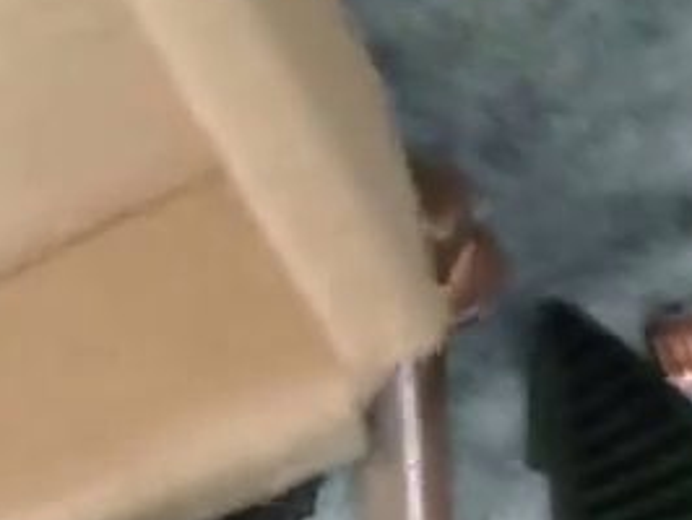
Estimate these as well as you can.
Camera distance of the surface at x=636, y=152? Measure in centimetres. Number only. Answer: 11.5
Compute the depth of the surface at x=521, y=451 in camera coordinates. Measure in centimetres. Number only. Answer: 13.7
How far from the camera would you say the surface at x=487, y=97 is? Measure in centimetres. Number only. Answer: 11.3
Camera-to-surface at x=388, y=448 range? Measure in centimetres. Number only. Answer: 12.2
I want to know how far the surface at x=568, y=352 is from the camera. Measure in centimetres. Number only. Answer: 11.5
